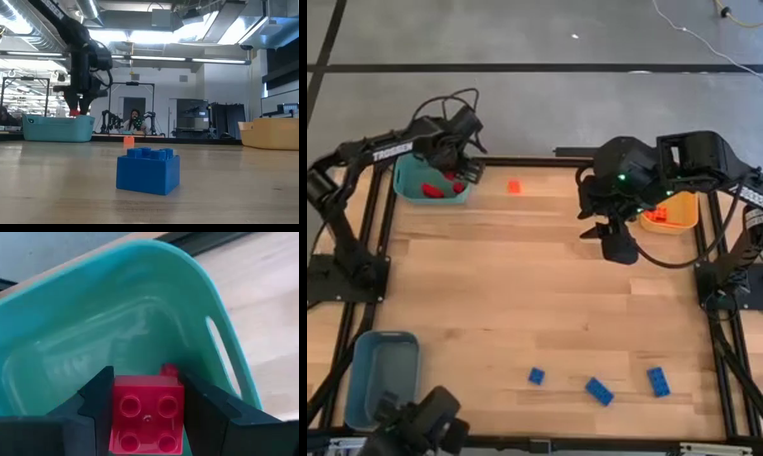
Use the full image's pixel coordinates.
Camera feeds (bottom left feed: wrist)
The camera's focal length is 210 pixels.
Q1. What distance separates the red block at (145, 416) from the camera (cm)? Round it. Spell it out.
A1. nine centimetres

